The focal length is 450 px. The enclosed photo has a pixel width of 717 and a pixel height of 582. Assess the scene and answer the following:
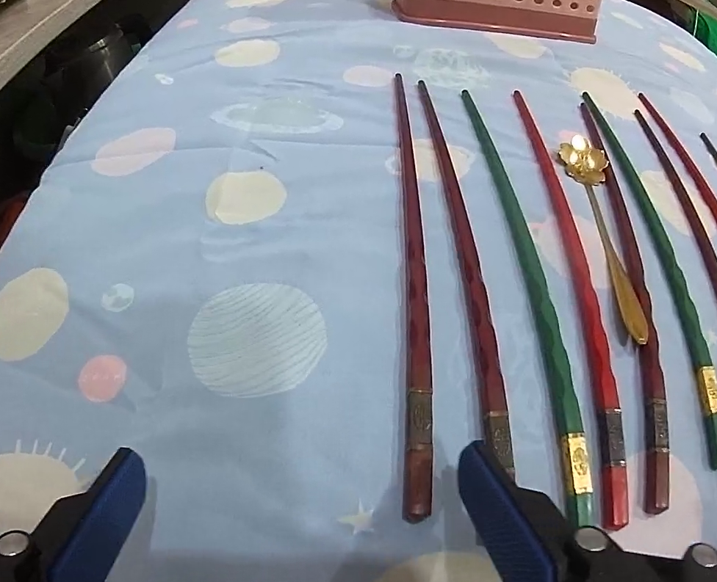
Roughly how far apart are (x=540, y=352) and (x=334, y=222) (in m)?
0.095

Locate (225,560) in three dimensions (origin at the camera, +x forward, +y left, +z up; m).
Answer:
(0.108, 0.036, -0.077)

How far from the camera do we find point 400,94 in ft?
0.793

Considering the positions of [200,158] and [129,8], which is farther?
[129,8]

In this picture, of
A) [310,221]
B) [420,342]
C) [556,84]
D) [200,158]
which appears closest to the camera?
[420,342]

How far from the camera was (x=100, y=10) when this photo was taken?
48.9cm

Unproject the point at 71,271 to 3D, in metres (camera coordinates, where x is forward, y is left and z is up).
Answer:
(0.167, 0.123, 0.010)

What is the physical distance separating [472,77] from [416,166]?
10.8 centimetres

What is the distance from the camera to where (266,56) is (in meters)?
0.275

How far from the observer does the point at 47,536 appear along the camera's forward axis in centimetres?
6.3

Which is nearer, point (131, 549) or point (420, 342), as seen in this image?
point (131, 549)

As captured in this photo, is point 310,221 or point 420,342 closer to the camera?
point 420,342

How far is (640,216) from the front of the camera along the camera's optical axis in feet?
0.642

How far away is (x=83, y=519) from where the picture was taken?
7.0 cm

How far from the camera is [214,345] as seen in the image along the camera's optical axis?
0.488 feet

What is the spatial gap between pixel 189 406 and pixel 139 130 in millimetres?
175

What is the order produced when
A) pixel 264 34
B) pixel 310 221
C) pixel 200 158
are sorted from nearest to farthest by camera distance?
pixel 310 221 → pixel 200 158 → pixel 264 34

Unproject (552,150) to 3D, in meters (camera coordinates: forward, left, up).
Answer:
(0.220, -0.106, 0.076)

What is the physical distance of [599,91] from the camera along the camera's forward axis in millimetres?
268

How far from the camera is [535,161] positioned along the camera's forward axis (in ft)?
0.699

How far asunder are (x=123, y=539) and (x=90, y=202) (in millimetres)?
168

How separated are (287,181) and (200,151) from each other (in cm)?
5.4

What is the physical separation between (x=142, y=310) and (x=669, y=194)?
27.2 centimetres
